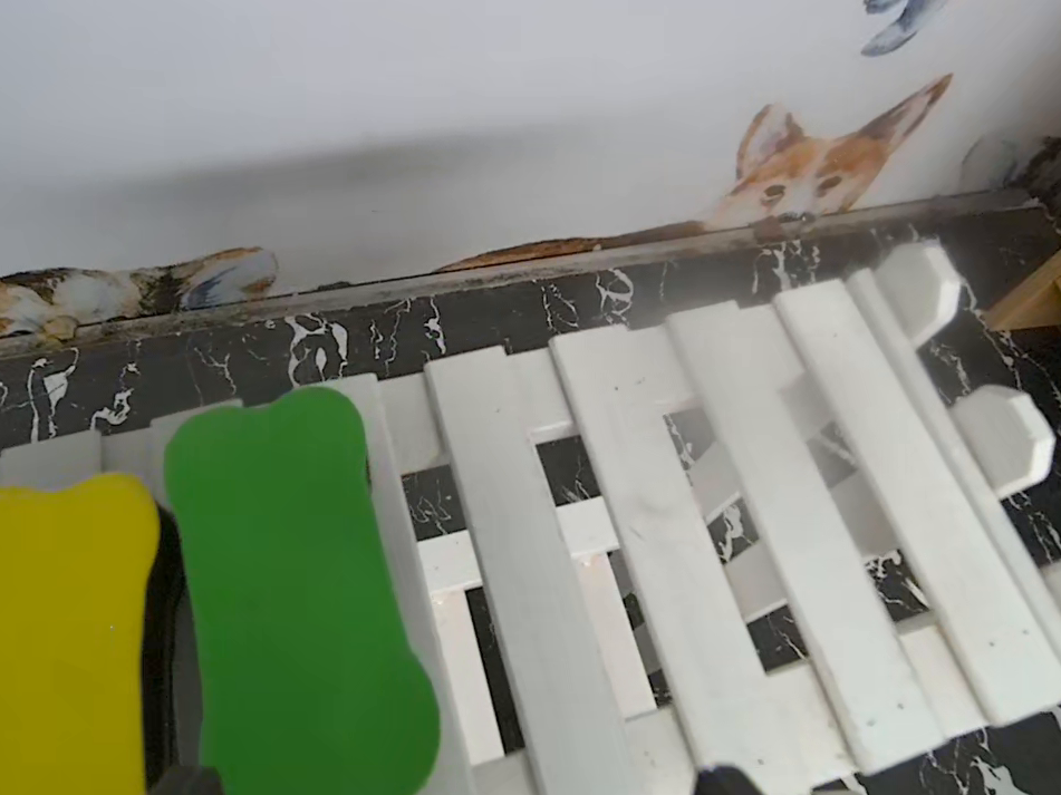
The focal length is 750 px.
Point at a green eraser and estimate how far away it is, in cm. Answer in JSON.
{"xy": [318, 689], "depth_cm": 12.2}
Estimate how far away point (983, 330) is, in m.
0.536
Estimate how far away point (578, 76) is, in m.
0.424
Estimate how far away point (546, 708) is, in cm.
14.2
